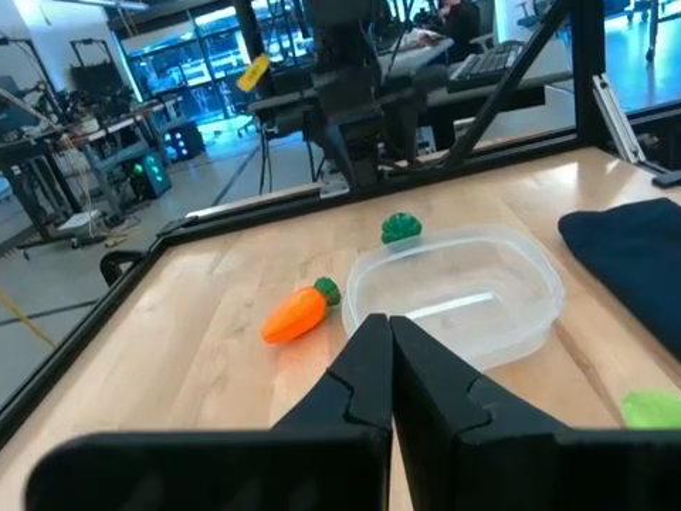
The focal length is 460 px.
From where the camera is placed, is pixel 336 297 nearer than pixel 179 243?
Yes

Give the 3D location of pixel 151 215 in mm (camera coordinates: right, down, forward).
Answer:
(-1479, -315, 3614)

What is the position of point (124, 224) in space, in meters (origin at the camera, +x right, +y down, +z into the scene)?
(-1.698, -0.239, 3.633)

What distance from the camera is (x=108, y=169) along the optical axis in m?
3.73

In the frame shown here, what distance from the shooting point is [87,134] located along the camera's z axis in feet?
12.05

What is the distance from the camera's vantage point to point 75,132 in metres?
3.68

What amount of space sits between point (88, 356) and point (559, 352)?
495mm

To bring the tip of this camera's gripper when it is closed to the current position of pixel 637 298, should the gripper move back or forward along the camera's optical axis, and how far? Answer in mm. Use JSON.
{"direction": "forward", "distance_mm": 244}

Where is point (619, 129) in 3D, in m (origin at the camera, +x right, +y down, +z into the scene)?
(0.392, -0.177, 0.633)

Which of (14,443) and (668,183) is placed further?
(668,183)

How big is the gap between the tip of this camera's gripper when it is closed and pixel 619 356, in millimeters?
288

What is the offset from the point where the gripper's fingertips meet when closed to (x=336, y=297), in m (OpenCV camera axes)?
(-0.016, 0.023, 0.363)

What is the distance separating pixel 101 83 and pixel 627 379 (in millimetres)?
4606

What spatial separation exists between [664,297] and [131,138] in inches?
178.81

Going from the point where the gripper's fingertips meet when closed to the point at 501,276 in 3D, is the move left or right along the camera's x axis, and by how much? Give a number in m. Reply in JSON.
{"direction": "right", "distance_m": 0.147}

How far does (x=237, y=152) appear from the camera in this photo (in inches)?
183.83

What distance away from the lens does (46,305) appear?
8.844 ft

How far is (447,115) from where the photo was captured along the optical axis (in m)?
1.06

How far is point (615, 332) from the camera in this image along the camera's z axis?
344 mm

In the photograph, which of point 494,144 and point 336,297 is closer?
point 336,297

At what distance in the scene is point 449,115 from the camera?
1.06 metres

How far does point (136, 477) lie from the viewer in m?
0.04

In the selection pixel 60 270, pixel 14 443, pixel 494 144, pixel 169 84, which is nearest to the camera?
pixel 14 443

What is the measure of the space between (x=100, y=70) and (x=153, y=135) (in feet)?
2.20

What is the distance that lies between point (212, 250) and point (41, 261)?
11.416 ft

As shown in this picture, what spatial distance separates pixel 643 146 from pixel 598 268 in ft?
1.40

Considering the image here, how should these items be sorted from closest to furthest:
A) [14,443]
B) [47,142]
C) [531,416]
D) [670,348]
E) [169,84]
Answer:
[531,416]
[670,348]
[14,443]
[47,142]
[169,84]
